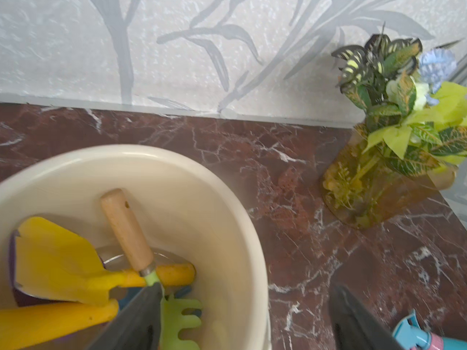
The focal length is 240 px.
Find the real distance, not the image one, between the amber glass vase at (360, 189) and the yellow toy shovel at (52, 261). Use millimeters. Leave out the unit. 464
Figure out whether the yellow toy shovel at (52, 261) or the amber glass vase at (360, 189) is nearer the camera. yellow toy shovel
